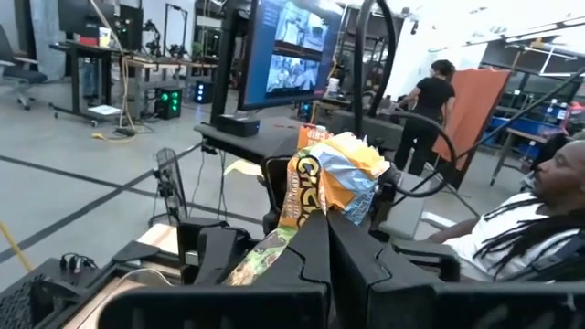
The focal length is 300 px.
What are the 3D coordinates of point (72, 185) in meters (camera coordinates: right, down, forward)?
(-1.819, 0.152, 2.401)

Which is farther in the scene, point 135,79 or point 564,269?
point 135,79

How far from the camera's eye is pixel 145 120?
4482 millimetres

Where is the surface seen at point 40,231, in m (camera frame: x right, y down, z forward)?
(-1.602, 0.406, 1.847)

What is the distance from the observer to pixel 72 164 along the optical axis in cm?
272.7

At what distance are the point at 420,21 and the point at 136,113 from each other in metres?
4.681

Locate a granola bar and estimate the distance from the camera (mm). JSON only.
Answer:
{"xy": [331, 178], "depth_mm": 110}

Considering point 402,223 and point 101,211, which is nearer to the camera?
point 402,223

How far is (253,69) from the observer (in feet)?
2.831

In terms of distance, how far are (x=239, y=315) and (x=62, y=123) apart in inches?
183.72

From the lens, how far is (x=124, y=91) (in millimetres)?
4059

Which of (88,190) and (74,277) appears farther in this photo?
(88,190)

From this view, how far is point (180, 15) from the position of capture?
15.834ft

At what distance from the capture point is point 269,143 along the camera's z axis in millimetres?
1020

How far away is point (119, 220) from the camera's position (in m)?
2.104

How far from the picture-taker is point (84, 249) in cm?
178.3

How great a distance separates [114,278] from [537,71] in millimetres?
5908

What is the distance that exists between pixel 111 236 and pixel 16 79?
10.239 feet
